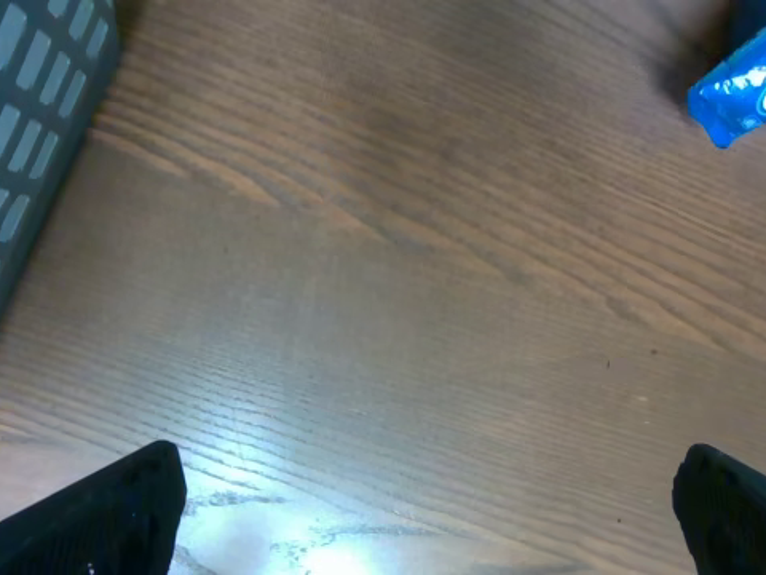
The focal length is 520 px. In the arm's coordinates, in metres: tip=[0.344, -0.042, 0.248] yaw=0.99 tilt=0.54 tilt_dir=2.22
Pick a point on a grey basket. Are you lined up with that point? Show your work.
Grey basket: pixel (13, 58)
Going straight down, the gripper lands at: (349, 356)
Error right in the image ≈ -0.149 m
Error up in the image ≈ 0.134 m
Image right, in the arm's axes = (cos(yaw), sin(yaw)) = (cos(0.99), sin(0.99)) = (0.549, 0.836)
Image up, in the arm's axes = (-sin(yaw), cos(yaw)) = (-0.836, 0.549)
Move = error right × image right + error up × image up = -0.149 × (0.549, 0.836) + 0.134 × (-0.836, 0.549) = (-0.194, -0.051) m
Target = tip + move = (0.344, -0.042) + (-0.194, -0.051) = (0.150, -0.093) m
Distance to move = √((-0.194)² + (-0.051)²) = 0.201 m
Lined up (within 0.02 m)? 0.201 ≥ 0.02, so no
